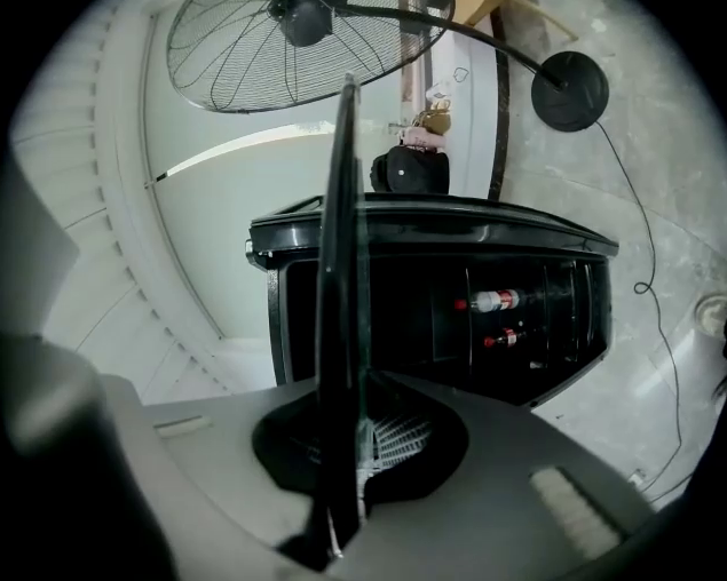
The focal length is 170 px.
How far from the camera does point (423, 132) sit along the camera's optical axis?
688mm

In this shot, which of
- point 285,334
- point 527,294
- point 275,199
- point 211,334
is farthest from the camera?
point 211,334

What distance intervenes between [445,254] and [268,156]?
3.937 ft

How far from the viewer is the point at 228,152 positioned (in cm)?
75.9

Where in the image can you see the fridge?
[455,307]

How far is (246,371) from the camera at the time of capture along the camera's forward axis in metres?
1.809

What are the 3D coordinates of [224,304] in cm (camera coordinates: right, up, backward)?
(-137.8, -14.9, -145.4)

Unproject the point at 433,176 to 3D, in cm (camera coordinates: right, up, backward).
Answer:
(35.5, 58.1, -74.4)

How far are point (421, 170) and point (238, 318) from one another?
79.00 inches

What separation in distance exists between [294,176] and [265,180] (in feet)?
0.669

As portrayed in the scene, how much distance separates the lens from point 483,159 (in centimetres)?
70.1

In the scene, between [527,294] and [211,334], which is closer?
[527,294]

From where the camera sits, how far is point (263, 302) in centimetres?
145.4

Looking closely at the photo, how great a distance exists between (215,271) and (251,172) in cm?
90.4

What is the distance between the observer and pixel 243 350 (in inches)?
64.78

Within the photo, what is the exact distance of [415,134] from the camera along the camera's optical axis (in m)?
0.690

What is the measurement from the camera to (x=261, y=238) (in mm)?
207

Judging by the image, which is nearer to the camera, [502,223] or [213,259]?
[502,223]
